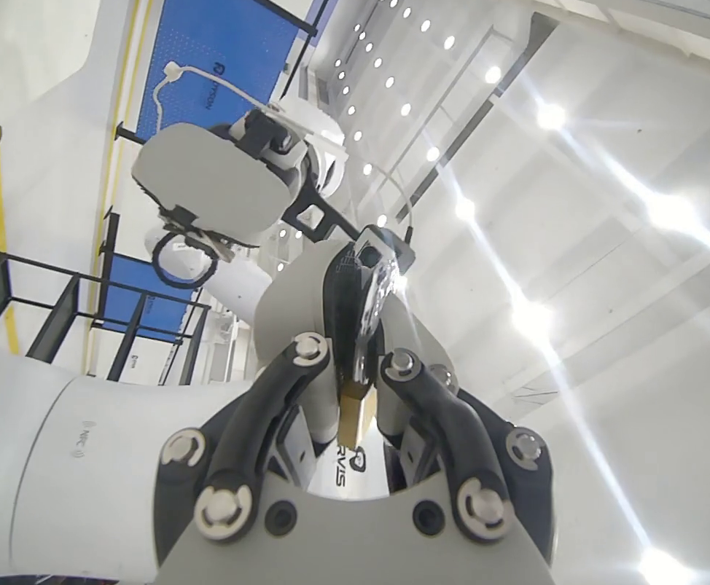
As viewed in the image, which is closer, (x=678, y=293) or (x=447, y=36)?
(x=678, y=293)

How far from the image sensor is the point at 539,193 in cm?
516.6

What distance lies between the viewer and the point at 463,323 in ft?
18.874

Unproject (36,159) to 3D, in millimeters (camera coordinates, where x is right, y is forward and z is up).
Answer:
(-1859, 1939, 773)

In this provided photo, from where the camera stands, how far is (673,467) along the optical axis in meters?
2.923

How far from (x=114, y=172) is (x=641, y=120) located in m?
6.278

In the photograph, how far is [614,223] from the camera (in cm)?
415.7

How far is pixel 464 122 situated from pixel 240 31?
5.456m

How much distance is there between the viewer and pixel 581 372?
157.77 inches

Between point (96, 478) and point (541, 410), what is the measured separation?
15.829 ft

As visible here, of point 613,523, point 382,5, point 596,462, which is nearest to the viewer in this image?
point 613,523

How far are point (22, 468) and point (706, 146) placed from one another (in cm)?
542.8

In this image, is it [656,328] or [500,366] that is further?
[500,366]

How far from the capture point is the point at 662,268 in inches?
139.62

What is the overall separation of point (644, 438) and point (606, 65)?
200.30 inches

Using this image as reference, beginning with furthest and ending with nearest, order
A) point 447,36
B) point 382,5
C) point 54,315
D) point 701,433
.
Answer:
point 382,5, point 447,36, point 701,433, point 54,315

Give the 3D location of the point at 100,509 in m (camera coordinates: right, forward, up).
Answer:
(-0.258, 0.350, -0.220)

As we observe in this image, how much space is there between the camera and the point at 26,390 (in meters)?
0.375

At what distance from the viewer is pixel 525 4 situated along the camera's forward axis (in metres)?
6.098

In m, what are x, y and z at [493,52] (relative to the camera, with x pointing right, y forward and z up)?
(2.785, 6.611, 4.836)

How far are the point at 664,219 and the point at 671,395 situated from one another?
6.327 ft

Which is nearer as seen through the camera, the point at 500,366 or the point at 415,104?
the point at 500,366

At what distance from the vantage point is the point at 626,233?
399.7 centimetres
